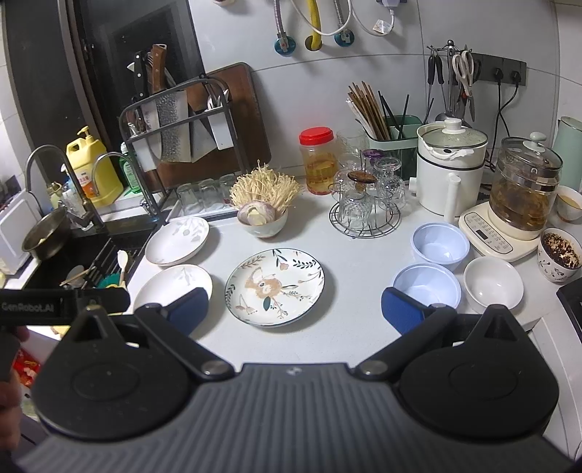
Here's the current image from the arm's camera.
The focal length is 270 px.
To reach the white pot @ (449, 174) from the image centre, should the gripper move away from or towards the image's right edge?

Towards.

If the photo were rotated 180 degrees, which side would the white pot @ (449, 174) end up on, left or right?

Left.

